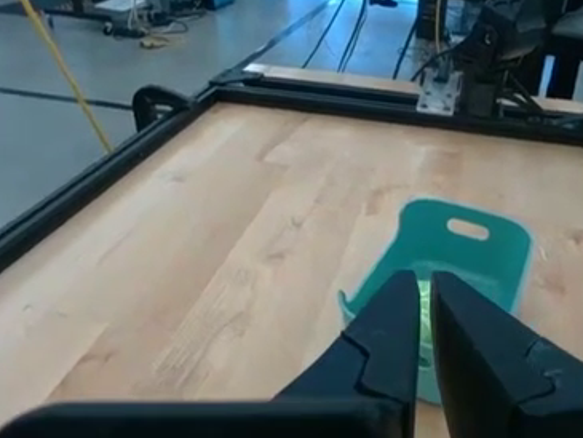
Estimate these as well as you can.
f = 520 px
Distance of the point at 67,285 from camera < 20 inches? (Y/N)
Y
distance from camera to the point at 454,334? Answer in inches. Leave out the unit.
3.2
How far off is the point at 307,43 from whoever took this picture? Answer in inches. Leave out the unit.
148.3
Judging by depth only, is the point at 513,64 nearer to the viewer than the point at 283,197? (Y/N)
N
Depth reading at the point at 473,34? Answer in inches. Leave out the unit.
23.6
